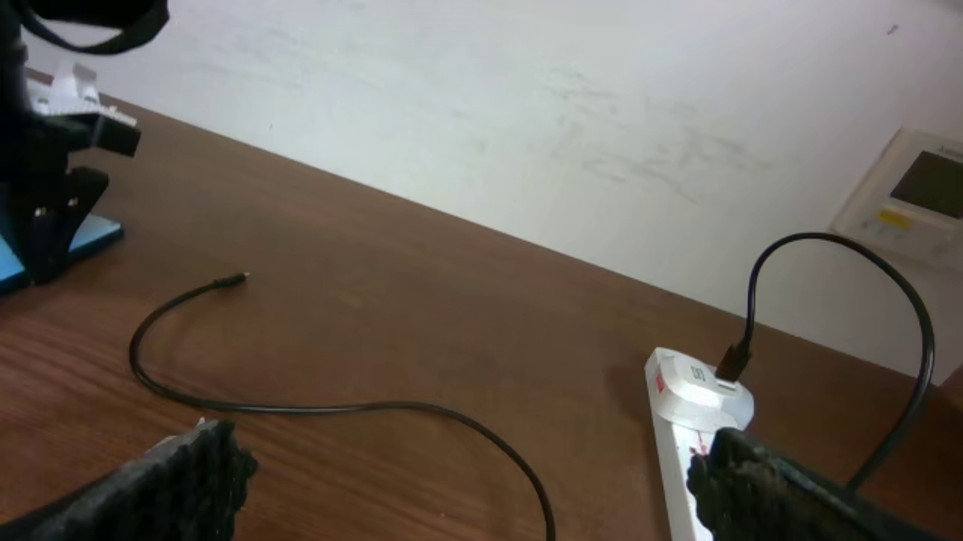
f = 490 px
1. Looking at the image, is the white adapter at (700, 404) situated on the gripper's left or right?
For the white adapter at (700, 404), it's right.
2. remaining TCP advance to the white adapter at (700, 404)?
Estimated 20.4cm.
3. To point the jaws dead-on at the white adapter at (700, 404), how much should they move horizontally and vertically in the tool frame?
The gripper should go 15.7cm right and 16.1cm down.
